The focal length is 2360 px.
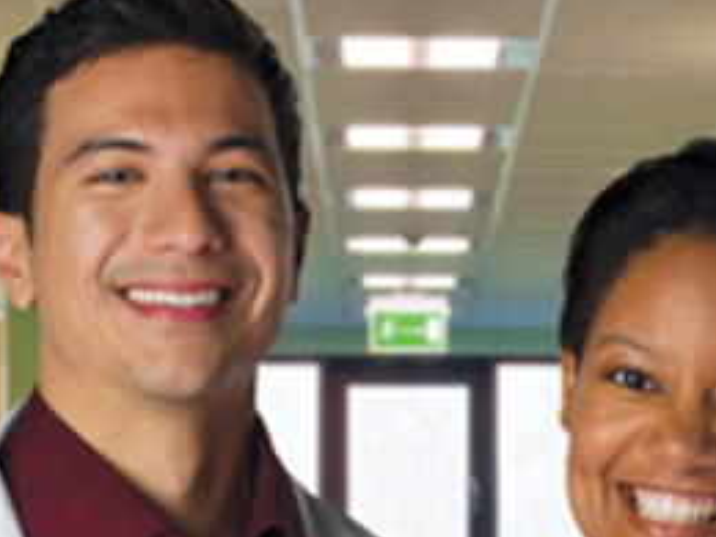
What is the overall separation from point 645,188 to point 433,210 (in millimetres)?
11294

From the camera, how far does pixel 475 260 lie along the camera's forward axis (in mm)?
15395

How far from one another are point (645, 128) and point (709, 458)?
8.65m

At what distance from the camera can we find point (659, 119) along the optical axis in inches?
391

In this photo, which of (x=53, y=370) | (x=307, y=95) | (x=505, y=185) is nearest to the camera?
(x=53, y=370)

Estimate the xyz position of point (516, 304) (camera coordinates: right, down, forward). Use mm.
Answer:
(1223, 274, 18292)

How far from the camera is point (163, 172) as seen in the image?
6.48 ft

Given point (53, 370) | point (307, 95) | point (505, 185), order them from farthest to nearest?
point (505, 185) > point (307, 95) > point (53, 370)

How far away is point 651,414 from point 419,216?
459 inches

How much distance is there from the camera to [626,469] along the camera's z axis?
5.21 ft

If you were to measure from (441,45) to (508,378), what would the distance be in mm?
11805

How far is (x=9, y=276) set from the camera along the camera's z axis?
2091 millimetres

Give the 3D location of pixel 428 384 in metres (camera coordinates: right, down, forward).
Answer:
(0.59, 0.97, 19.94)

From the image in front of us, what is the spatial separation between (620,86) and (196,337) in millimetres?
7380

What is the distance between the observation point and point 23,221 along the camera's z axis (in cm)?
206

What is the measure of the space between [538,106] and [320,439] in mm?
10487

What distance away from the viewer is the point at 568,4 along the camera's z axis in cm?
768

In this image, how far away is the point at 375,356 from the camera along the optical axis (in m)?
20.0

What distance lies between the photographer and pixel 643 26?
8.03 m

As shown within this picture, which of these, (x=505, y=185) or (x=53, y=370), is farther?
(x=505, y=185)

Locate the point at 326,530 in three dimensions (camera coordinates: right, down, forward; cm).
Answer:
(-3, 23, 211)

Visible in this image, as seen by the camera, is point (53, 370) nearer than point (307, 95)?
Yes
